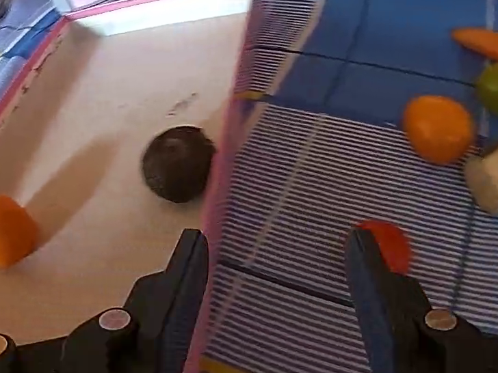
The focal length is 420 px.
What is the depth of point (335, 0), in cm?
31.8
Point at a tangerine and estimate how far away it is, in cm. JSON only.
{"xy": [1, 231], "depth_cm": 18.5}
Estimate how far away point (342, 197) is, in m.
0.207
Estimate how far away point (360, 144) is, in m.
0.229
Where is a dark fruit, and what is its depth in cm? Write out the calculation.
Location: (178, 163)
Endpoints: (166, 201), (186, 125)
Apparent size = √((186 − 166)² + (201 − 125)²) = 79 px
Actual size ≈ 4.1 cm
Distance = focal length × actual size ÷ apparent size = 420 × 4.1 ÷ 79 = 21.8 cm
